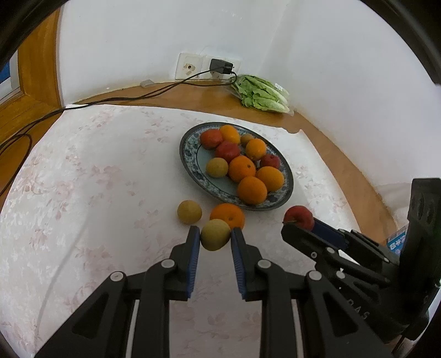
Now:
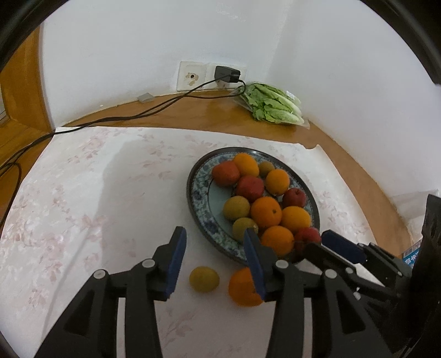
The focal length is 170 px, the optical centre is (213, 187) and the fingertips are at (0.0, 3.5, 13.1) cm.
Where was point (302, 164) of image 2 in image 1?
[282, 142]
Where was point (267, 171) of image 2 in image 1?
[247, 141]
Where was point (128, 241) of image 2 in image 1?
[130, 183]
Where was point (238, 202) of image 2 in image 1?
[219, 163]
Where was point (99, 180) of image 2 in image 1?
[109, 141]
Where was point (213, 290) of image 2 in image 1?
[196, 221]
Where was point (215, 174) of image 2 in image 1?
[202, 138]
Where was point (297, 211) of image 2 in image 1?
[271, 170]
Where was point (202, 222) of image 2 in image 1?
[190, 170]
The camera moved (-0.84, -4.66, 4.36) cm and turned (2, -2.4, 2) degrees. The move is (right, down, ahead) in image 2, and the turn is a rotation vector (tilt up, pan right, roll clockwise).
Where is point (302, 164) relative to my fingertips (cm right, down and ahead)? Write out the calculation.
Same point in image 1: (282, 142)
Lens distortion: too large to triangulate
Estimated depth ≈ 29.4 cm
Right of the camera ≈ 17.3 cm
Down from the camera ≈ -4.5 cm
From the fingertips = (right, down, depth) − fingertips = (17.3, -4.5, 29.4) − (0.0, 3.5, 13.1) = (17.3, -8.0, 16.3) cm
Between the fingers? no
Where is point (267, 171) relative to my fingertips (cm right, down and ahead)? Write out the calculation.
Same point in image 1: (247, 141)
Lens distortion: too large to triangulate
Estimated depth ≈ 22.3 cm
Right of the camera ≈ 7.4 cm
Down from the camera ≈ -2.2 cm
From the fingertips = (right, down, depth) − fingertips = (7.4, -2.2, 22.3) − (0.0, 3.5, 13.1) = (7.4, -5.7, 9.2) cm
Between the fingers? no
